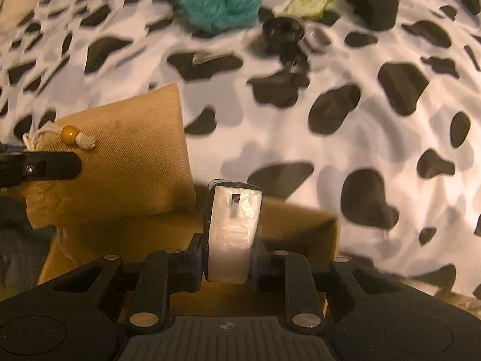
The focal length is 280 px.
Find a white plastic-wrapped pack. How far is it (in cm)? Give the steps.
Pixel: (234, 232)
Edge pixels: (203, 229), (255, 235)
Span in the image = √((255 − 203)² + (235 − 229)²) = 52 px
Real span ≈ 2.3 cm
Distance = focal length × real span / span in the image = 280 × 2.3 / 52 = 12.4 cm
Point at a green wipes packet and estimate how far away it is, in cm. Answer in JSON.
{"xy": [310, 3], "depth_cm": 36.8}
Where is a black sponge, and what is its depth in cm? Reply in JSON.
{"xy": [371, 3], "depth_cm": 29.8}
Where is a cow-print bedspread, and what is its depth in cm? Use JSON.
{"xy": [359, 124], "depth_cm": 26.1}
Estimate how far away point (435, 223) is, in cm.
22.6
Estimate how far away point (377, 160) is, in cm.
24.5
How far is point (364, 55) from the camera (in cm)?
30.4
